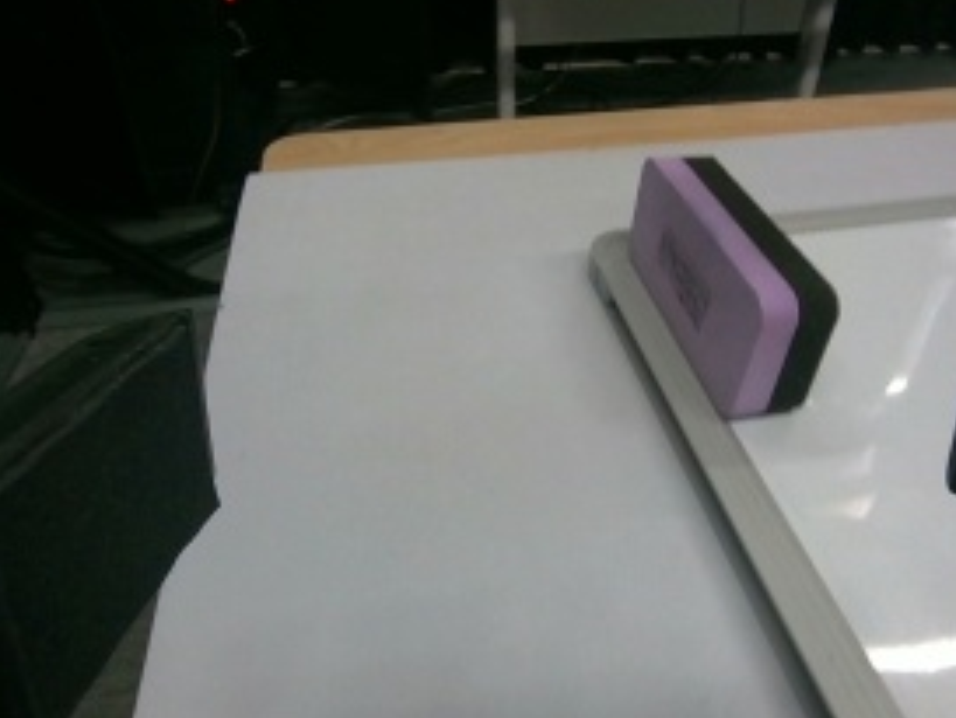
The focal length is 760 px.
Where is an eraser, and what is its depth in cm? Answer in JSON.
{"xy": [740, 295], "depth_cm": 24.2}
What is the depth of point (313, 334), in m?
0.31
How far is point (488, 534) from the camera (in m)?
0.23
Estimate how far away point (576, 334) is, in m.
0.31
